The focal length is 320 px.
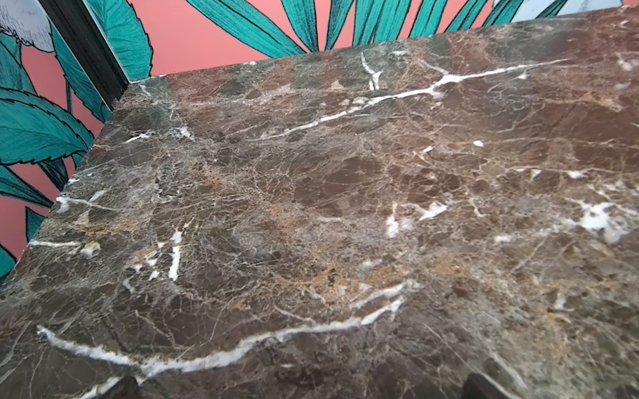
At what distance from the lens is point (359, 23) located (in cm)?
38.4

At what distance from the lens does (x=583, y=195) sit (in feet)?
0.698

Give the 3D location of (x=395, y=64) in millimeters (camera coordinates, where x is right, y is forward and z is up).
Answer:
(77, 341, 129)

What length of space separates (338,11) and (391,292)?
314 mm

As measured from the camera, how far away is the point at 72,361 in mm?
180

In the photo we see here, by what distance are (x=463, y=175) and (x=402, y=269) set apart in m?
0.086

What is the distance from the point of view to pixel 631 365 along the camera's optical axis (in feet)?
0.498

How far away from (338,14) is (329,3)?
0.049 ft

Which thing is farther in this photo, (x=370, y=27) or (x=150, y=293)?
(x=370, y=27)

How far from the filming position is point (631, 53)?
30.1 cm

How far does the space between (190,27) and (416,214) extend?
338 millimetres

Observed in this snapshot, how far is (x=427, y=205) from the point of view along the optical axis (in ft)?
0.731

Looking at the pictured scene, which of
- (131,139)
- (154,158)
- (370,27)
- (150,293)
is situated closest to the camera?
(150,293)

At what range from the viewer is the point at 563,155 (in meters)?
0.236

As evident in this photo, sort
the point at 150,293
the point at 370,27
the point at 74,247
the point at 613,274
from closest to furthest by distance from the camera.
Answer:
the point at 613,274, the point at 150,293, the point at 74,247, the point at 370,27

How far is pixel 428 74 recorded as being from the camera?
0.322 m

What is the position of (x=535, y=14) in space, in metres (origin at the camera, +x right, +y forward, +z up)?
(0.242, 0.384, 0.194)

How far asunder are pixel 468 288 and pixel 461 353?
0.115 feet

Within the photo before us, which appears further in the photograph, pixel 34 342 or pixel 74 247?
pixel 74 247

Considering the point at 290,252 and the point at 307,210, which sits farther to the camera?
the point at 307,210

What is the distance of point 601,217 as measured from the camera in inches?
7.93

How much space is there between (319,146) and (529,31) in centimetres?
25.3

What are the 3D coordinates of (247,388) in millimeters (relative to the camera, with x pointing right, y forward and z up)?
(-38, 162, -92)
